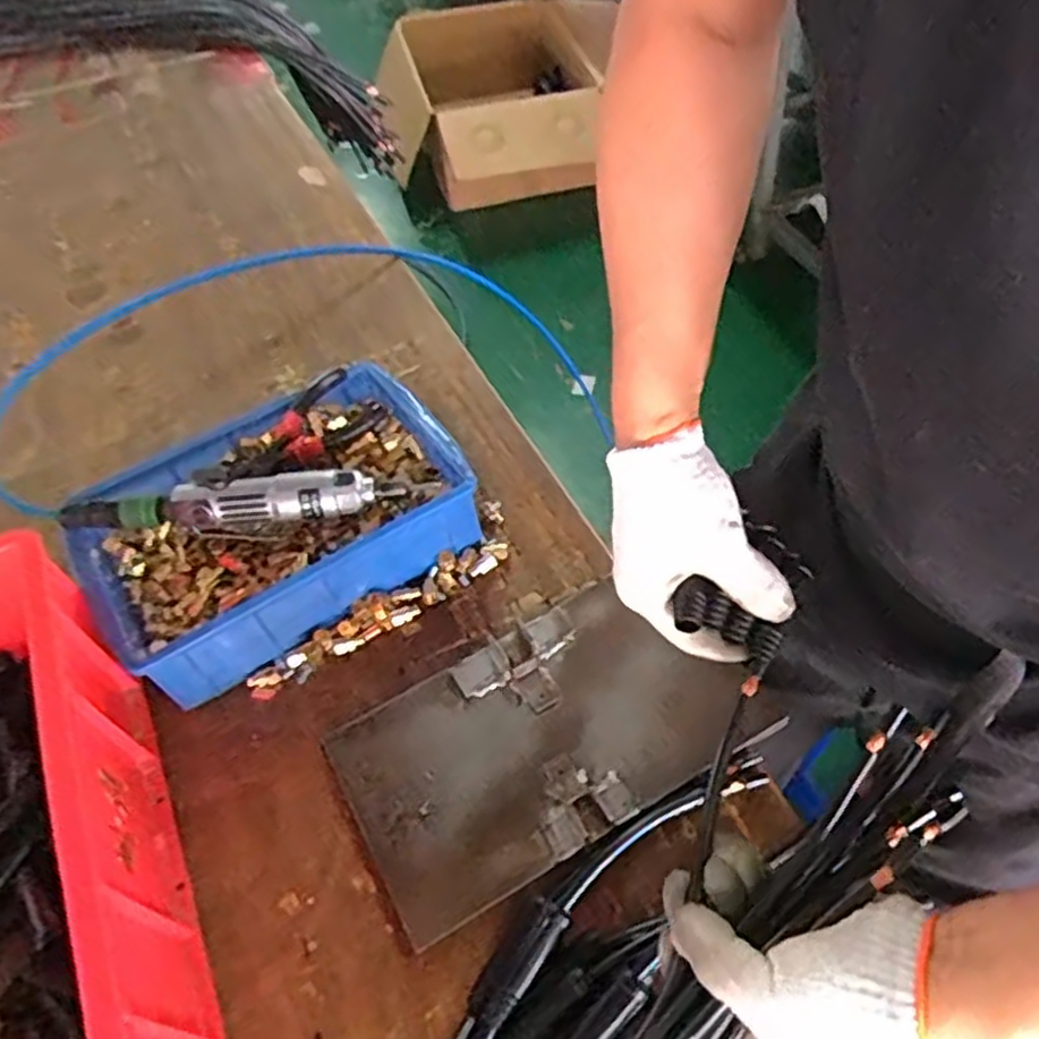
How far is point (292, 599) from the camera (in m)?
0.635
